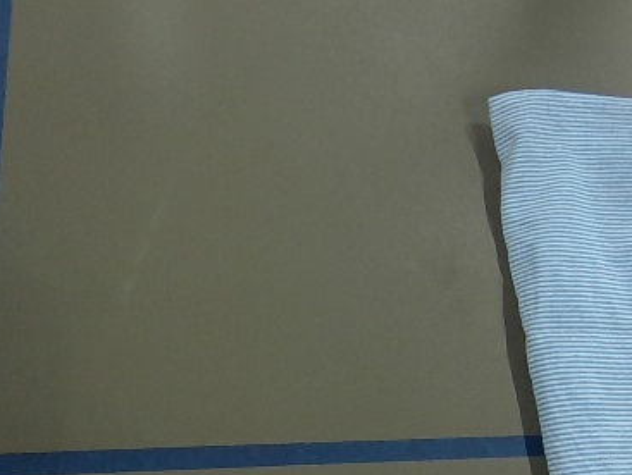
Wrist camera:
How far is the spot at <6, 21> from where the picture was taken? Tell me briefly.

41.3 centimetres or so.

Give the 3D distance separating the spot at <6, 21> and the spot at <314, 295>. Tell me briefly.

Looks like 20.7 centimetres.

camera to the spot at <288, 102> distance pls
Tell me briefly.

42.3 centimetres.

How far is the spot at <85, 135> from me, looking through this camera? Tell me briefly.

39.5 centimetres.

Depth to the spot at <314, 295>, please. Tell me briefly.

38.3 centimetres or so.

